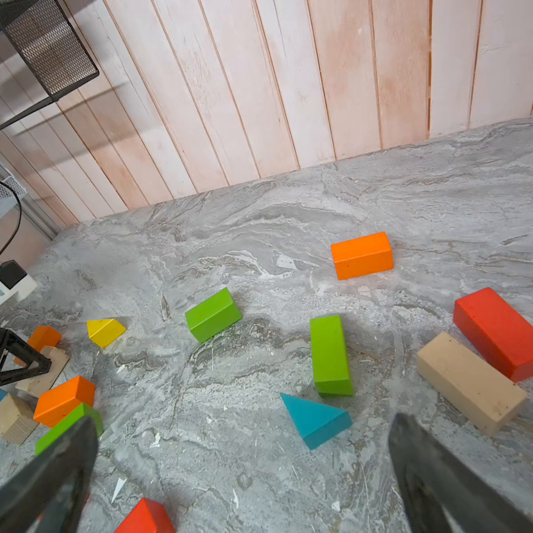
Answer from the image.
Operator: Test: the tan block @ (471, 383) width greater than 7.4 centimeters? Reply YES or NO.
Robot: NO
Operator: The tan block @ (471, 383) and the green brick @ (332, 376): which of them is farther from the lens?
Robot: I'd go with the green brick.
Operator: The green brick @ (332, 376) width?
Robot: Probably around 3.0 centimeters.
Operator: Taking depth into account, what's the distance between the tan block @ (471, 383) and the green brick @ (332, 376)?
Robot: About 9.6 centimeters apart.
